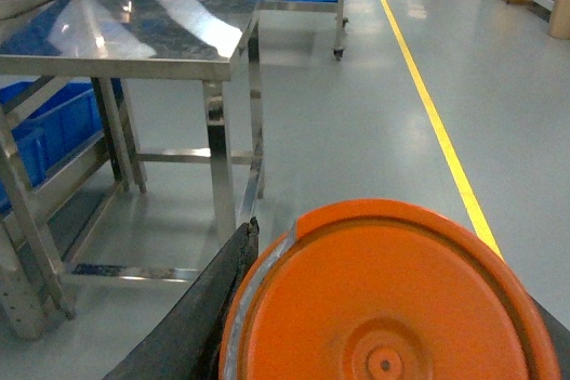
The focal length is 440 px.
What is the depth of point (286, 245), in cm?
7.0
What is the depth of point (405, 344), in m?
0.06
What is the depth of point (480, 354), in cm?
6.4
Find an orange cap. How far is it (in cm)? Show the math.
Position in the image: (389, 301)
Edges: (236, 292), (527, 292)
Size in pixels = 527 - 236 = 291 px
True size: about 4.4 cm
Depth = focal length * true size / size in pixels = 440 * 4.4 / 291 = 6.7 cm
